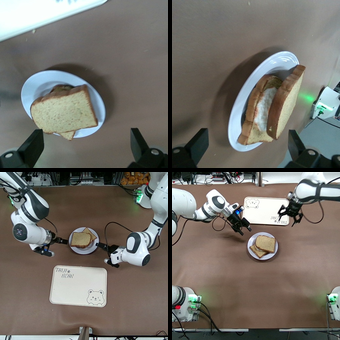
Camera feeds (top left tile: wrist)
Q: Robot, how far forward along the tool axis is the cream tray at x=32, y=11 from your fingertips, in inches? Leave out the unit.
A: 5.8
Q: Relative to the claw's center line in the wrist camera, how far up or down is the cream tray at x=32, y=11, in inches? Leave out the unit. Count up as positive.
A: 6.8
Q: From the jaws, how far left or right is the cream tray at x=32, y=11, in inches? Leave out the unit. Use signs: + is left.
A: 4.6
